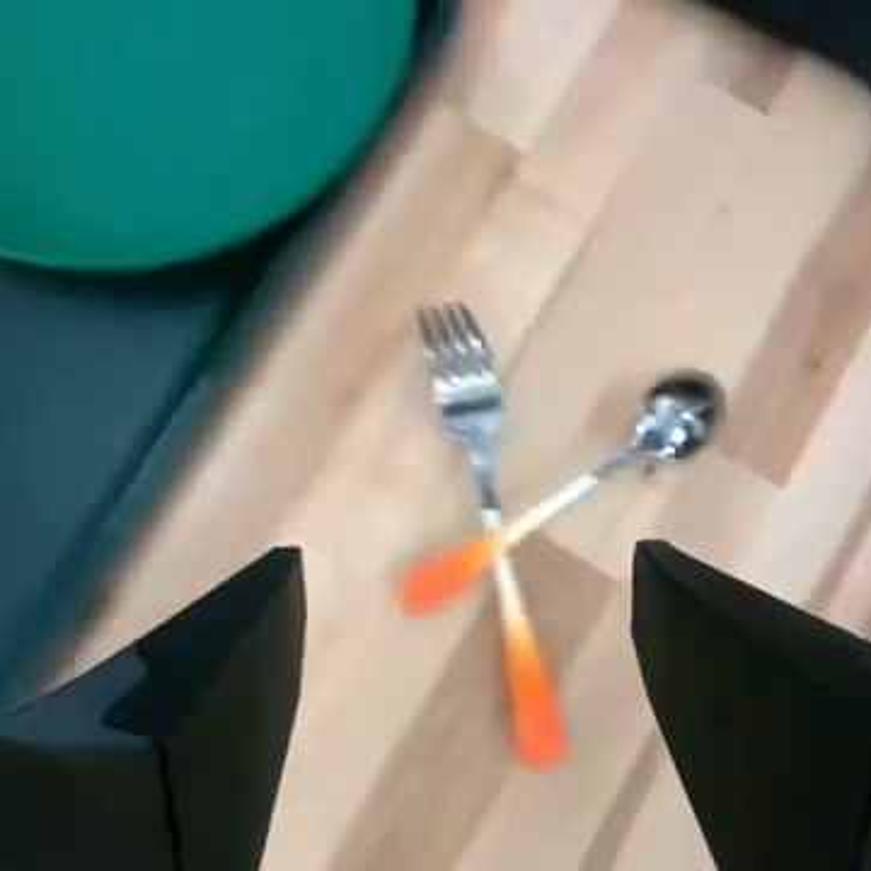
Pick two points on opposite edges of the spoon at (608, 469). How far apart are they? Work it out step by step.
Actual size: about 16.5 cm
Edge pixels: (419, 613), (720, 385)
Size in pixels = sqrt((720 - 419)^2 + (613 - 385)^2) = 378 px
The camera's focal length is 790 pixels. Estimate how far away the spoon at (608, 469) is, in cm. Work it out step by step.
Distance = focal length * actual size / size in pixels = 790 * 16.5 / 378 = 34.5 cm
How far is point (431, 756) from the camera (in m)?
0.338
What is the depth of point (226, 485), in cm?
33.5
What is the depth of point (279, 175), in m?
0.331
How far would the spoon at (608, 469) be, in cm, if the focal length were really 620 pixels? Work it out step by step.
Distance = focal length * actual size / size in pixels = 620 * 16.5 / 378 = 27.1 cm
